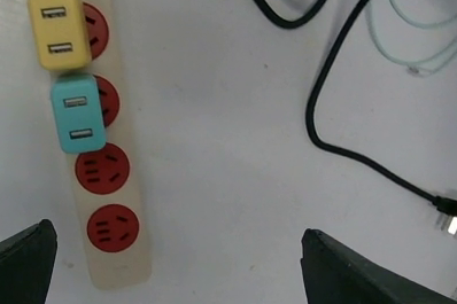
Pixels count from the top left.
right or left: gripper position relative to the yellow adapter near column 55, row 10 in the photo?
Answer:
right
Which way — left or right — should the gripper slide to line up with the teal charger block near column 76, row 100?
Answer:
left
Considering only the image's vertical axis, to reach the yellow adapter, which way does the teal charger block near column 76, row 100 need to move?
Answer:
up
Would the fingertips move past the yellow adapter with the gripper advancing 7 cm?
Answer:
no
